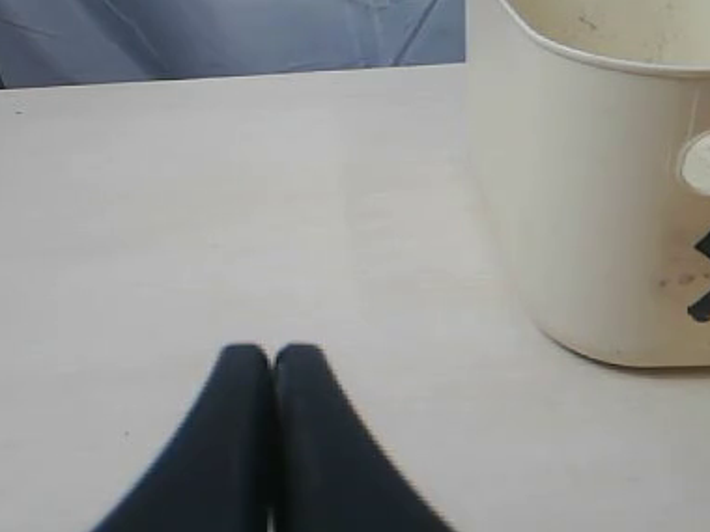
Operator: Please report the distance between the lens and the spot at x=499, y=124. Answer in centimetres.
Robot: Approximately 44.3 centimetres.
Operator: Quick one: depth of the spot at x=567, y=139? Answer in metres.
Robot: Approximately 0.372 metres.
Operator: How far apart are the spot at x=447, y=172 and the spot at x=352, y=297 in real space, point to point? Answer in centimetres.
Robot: Approximately 14.0 centimetres.
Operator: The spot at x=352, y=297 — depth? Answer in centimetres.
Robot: Approximately 46.9 centimetres.
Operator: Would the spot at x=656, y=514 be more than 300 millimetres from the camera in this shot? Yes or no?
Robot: Yes.
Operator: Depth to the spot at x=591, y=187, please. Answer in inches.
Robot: Approximately 14.7 inches.
